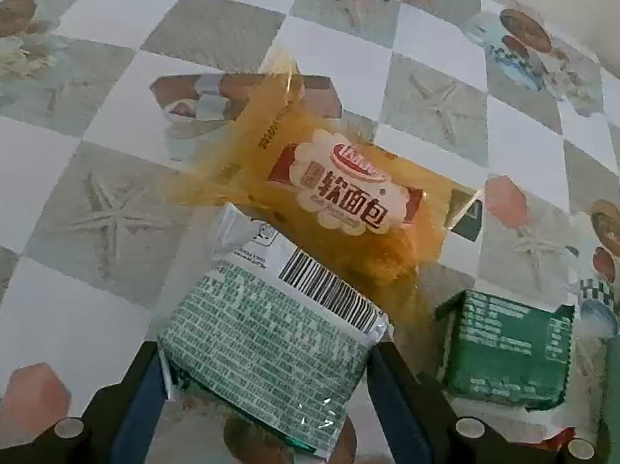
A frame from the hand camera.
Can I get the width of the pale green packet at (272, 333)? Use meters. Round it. 0.06
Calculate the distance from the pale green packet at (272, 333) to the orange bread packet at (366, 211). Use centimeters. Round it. 5
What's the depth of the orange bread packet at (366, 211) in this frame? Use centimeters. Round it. 13
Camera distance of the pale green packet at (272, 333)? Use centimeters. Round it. 12
